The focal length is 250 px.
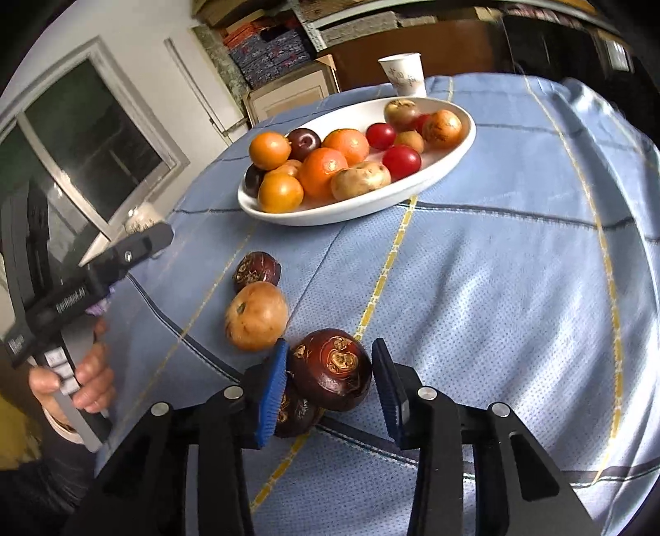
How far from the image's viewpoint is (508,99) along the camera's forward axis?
24.6 cm

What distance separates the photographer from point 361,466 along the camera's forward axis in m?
0.099

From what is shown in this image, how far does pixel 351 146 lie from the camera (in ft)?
0.689

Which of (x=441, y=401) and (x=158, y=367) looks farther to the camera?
(x=158, y=367)

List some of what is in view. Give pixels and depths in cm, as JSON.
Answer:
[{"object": "dark brown fruit", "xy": [333, 370], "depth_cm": 11.0}, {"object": "white plate", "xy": [453, 152], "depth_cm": 14.6}, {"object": "tan fruit", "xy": [255, 316], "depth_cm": 14.3}]

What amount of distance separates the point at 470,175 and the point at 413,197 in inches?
2.38

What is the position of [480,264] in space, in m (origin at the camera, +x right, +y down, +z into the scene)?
(0.090, -0.010, 0.135)

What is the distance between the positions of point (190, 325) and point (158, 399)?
8.1 cm

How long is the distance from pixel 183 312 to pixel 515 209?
312 mm

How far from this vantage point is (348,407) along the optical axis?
0.108 meters

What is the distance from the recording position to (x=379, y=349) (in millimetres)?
108

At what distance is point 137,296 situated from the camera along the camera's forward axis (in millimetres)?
314

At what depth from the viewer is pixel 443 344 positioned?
120 millimetres

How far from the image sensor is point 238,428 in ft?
0.215

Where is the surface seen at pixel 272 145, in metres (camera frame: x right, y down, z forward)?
(-0.053, -0.122, 0.201)

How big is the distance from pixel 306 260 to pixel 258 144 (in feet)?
0.392

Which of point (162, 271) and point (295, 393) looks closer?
point (295, 393)

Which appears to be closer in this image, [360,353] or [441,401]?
[441,401]
